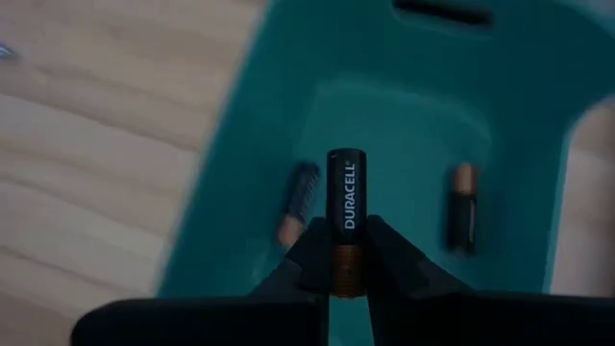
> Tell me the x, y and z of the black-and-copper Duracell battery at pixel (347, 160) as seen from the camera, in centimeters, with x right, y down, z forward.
(1.2, -0.5, 10.1)
